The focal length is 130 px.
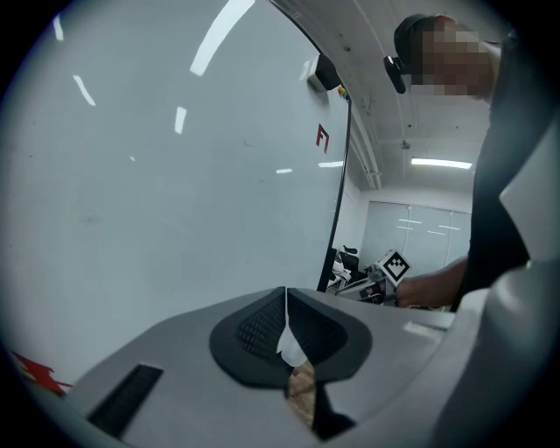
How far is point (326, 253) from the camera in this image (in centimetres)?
35.7

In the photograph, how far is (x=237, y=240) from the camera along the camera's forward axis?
162mm

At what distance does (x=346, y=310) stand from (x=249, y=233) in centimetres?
14.2

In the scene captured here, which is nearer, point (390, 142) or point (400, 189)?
point (390, 142)

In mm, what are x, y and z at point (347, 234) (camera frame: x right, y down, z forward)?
(1616, 283, 3025)

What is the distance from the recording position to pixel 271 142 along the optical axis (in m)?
0.174

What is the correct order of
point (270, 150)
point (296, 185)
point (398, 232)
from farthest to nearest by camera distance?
point (398, 232), point (296, 185), point (270, 150)

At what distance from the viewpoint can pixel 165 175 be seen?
0.316 feet

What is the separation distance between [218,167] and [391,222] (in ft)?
13.016

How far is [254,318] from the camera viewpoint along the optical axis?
0.063m

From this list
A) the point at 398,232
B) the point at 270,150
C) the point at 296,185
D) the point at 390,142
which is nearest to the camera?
the point at 270,150

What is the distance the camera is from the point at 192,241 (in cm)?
12.4

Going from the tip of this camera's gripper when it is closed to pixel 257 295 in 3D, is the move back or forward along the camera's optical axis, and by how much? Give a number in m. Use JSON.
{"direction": "back", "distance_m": 0.024}

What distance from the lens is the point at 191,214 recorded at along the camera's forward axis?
0.120 meters

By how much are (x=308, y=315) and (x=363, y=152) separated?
9.124 ft

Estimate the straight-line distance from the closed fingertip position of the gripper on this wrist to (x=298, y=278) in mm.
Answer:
184

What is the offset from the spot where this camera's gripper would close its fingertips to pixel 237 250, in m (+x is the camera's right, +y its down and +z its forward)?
(-0.065, -0.018, 0.055)

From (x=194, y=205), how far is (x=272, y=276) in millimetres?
165

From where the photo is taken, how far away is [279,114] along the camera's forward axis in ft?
0.567

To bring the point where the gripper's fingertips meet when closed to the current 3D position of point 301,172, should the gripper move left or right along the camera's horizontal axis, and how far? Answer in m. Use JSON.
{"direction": "right", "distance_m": 0.028}

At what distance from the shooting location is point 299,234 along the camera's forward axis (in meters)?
0.253

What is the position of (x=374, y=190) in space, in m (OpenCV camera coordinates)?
(2.608, -0.928, 3.195)

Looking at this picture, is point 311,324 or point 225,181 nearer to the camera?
point 311,324

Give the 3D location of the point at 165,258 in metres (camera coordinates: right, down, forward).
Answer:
(-0.116, 0.035, 0.105)

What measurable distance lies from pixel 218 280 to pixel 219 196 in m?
0.103

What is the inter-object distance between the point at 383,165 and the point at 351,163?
1167 mm
